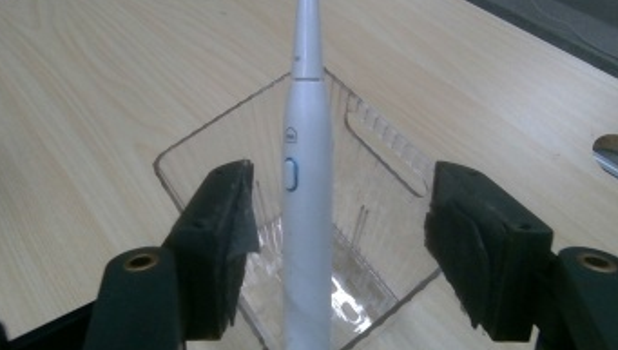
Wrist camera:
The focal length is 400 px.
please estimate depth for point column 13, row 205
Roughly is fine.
around 27 cm
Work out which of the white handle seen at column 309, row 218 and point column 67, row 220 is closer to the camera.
the white handle seen at column 309, row 218
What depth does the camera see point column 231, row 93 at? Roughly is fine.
around 33 cm
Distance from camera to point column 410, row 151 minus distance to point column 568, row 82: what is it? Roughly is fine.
around -18 cm
